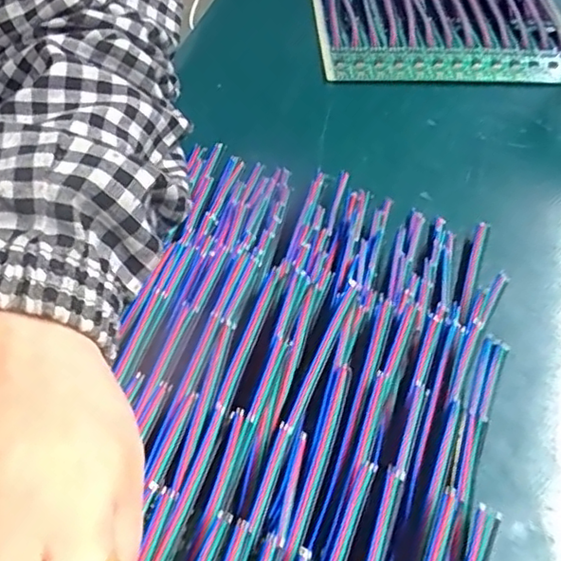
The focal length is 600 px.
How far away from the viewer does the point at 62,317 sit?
0.182m

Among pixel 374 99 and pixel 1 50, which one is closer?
pixel 1 50

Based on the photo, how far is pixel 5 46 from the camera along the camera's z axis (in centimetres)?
26.4

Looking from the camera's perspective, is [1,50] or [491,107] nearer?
[1,50]

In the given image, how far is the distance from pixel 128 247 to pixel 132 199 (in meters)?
0.019

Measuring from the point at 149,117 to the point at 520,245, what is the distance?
187mm

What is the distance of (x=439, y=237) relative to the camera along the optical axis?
11.24 inches

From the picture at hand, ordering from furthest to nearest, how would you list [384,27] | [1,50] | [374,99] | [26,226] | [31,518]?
1. [384,27]
2. [374,99]
3. [1,50]
4. [26,226]
5. [31,518]

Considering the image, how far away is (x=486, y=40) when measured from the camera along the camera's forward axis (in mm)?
379

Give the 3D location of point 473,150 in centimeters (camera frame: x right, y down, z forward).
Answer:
(10.4, -7.2, 33.5)

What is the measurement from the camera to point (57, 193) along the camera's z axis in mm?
192

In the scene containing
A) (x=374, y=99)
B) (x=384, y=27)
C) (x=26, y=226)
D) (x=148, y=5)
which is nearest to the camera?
(x=26, y=226)

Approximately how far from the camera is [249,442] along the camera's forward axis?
0.676 ft

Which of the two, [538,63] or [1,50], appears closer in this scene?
[1,50]

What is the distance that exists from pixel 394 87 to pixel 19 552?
0.309 meters

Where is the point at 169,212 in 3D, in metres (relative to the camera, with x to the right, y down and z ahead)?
(-0.044, -0.027, 0.232)

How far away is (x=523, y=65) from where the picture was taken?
36.6cm

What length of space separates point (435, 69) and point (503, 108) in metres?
0.046

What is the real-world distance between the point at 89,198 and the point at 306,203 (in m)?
0.116

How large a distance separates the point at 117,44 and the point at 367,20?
19.1 cm

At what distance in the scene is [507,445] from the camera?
24.8 cm

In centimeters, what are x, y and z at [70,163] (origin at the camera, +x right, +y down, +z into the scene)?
(-7.2, -4.0, 19.7)

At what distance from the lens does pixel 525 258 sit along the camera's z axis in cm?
29.9
